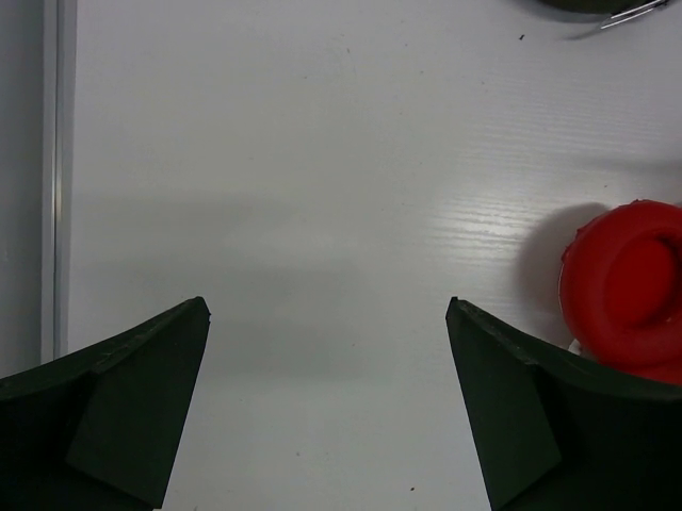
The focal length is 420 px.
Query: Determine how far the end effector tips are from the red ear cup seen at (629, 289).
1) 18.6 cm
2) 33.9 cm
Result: 1
